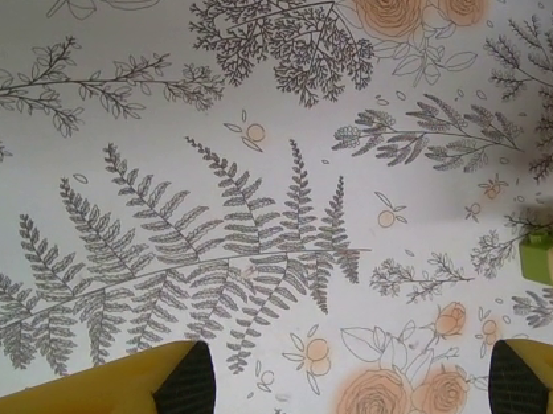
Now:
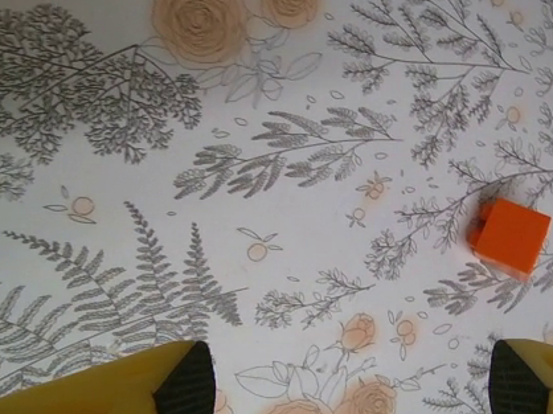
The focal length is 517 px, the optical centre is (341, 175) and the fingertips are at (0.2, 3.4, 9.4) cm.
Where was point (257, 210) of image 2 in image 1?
[395, 180]
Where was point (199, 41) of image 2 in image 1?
[383, 14]
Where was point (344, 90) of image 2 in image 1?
[488, 93]
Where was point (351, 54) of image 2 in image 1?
[500, 63]
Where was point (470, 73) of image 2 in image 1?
out of view
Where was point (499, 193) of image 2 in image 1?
out of view
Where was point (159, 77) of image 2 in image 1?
[345, 35]
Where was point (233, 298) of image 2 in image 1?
[356, 256]
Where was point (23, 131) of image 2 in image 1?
[224, 50]
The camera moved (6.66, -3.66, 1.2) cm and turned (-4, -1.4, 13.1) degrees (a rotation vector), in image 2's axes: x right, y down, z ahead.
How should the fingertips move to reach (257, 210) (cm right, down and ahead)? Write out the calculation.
Same point in image 1: (395, 180)
Lens distortion: small
Without the rotation = (395, 180) rotated by (4, 1.4, -13.1) degrees = (403, 130)
Disparity in x = 403 − 257 = 146 px
Pixels from centre = 403 − 341 = 62 px
Depth = (focal length × move right − pixels from centre × move ahead) ÷ disparity = (517 × 6.66 − 62 × 1.2) ÷ 146 = (3443.22 − 74.4) ÷ 146 = 3368.82 ÷ 146 = 23.1 cm
Right of the camera = (x − centre x) × depth ÷ focal length = (257 − 341) × 23.1 ÷ 517 = -3.8 cm
Down from the camera = (y − centre y) × depth ÷ focal length = (210 − 175) × 23.1 ÷ 517 = 1.6 cm
Offset = (right, down, depth) − fingertips = (-3.8, 1.6, 23.1) − (0.2, 3.4, 9.4) = (-4.0, -1.8, 13.7) cm
Is that point where the fingertips would close? no
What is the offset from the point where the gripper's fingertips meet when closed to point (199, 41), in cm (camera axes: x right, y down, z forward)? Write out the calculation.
Same point in image 1: (383, 14)
Lens distortion: small
Without the rotation = (383, 14) rotated by (4, 1.4, -13.1) degrees = (354, -34)
Disparity in x = 354 − 199 = 155 px
Pixels from centre = 354 − 341 = 13 px
Depth = (focal length × move right − pixels from centre × move ahead) ÷ disparity = (517 × 6.66 − 13 × 1.2) ÷ 155 = (3443.22 − 15.6) ÷ 155 = 3427.62 ÷ 155 = 22.1 cm
Right of the camera = (x − centre x) × depth ÷ focal length = (199 − 341) × 22.1 ÷ 517 = -6.1 cm
Down from the camera = (y − centre y) × depth ÷ focal length = (41 − 175) × 22.1 ÷ 517 = -5.7 cm
Offset = (right, down, depth) − fingertips = (-6.1, -5.7, 22.1) − (0.2, 3.4, 9.4) = (-6.3, -9.1, 12.7) cm
Is that point where the fingertips would close? no
